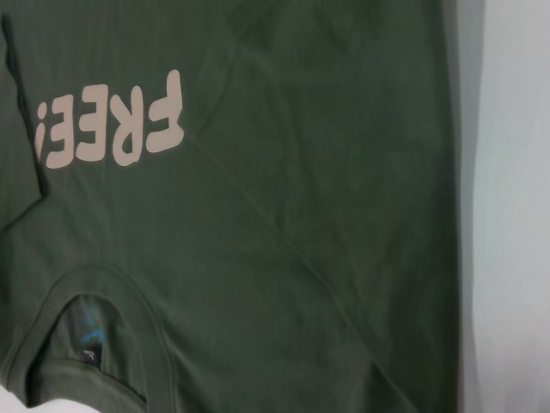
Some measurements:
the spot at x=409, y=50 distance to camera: 22 cm
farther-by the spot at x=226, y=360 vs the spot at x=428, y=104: 6 cm
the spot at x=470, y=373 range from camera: 21 cm
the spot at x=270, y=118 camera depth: 27 cm
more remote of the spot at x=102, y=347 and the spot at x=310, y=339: the spot at x=102, y=347
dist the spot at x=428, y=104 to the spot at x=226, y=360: 17 cm
